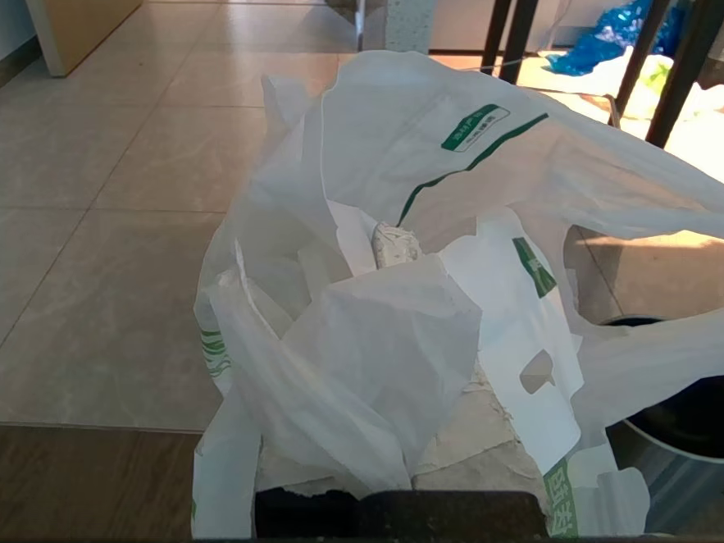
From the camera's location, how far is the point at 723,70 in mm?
1965

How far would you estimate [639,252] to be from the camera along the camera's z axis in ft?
4.220

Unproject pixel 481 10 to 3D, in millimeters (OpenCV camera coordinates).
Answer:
(460, -1018, 2106)

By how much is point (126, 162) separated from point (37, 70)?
2.838 ft

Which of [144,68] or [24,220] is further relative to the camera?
[144,68]

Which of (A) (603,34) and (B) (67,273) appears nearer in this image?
(B) (67,273)

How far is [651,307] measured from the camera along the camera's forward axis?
1.148 meters

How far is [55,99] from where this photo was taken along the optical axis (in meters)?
1.750

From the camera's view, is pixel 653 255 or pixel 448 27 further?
pixel 448 27

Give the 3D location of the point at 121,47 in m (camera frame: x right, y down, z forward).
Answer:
(-1.011, -0.937, 2.146)

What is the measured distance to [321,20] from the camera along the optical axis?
251.5 centimetres

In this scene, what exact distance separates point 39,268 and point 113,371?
14.63 inches

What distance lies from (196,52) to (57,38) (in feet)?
1.719

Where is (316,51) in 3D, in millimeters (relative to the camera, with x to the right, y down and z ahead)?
(-195, -918, 2205)

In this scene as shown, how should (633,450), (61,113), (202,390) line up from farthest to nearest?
(61,113), (202,390), (633,450)

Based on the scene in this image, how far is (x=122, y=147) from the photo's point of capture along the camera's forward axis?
1.524 metres

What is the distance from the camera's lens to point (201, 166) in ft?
4.816

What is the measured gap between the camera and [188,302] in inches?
41.96

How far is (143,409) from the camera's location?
87.1 centimetres

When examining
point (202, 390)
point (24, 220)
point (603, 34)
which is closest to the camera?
point (202, 390)

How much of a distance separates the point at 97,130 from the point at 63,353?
0.924 metres

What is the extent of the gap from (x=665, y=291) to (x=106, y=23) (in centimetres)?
231.1

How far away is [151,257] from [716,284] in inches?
49.51
